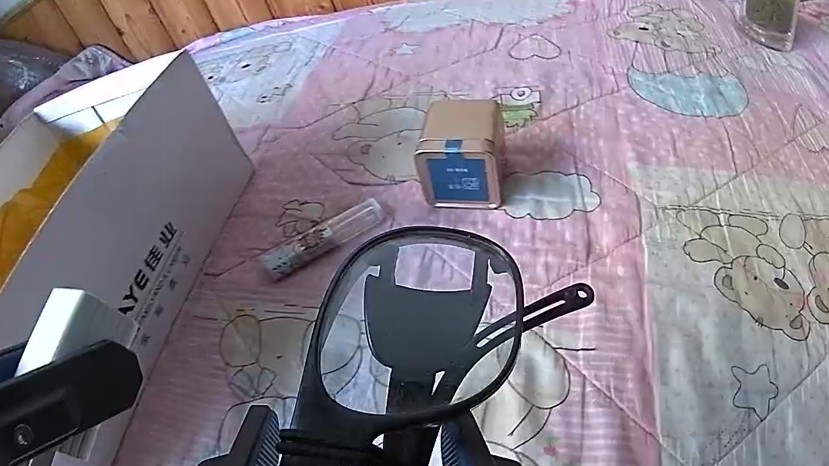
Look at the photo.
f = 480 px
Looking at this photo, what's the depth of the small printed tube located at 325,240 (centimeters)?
29.1 centimeters
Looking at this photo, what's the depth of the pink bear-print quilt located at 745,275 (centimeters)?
19.6 centimeters
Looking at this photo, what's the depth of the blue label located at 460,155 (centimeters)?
25.2 centimeters
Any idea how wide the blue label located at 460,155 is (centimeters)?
3.4 centimeters
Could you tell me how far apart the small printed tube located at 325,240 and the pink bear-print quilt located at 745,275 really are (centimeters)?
25.2 centimeters
